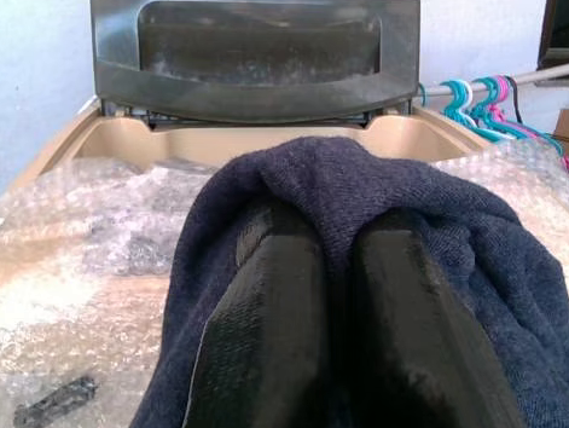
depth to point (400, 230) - 74 mm
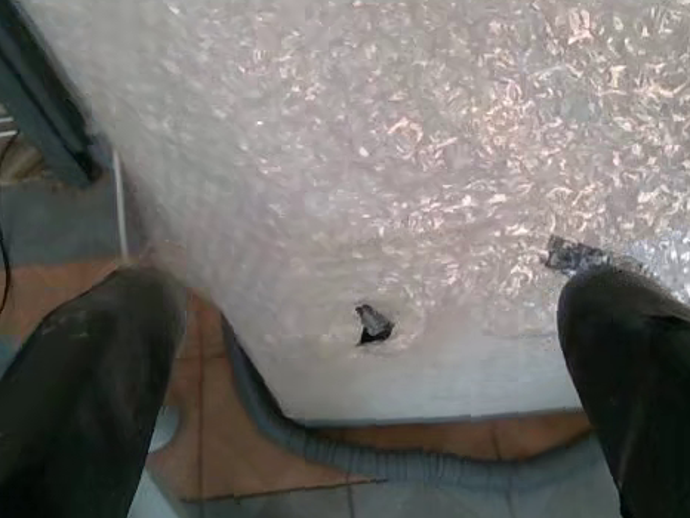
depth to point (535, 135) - 197 mm
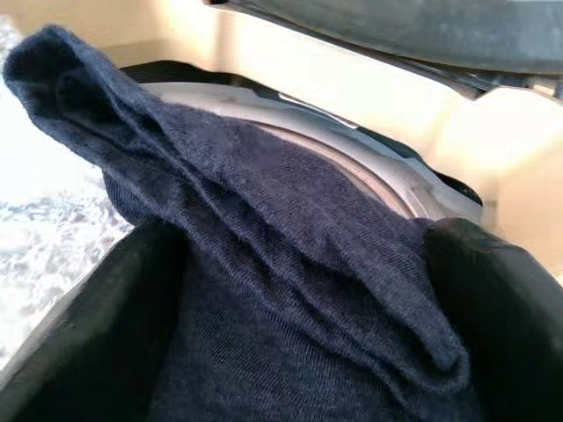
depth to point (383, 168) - 374 mm
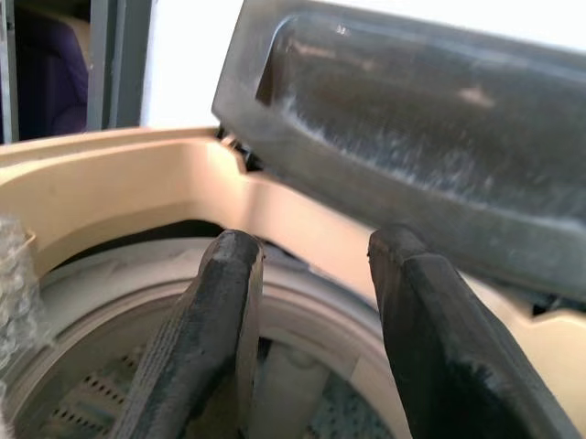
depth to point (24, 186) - 273 mm
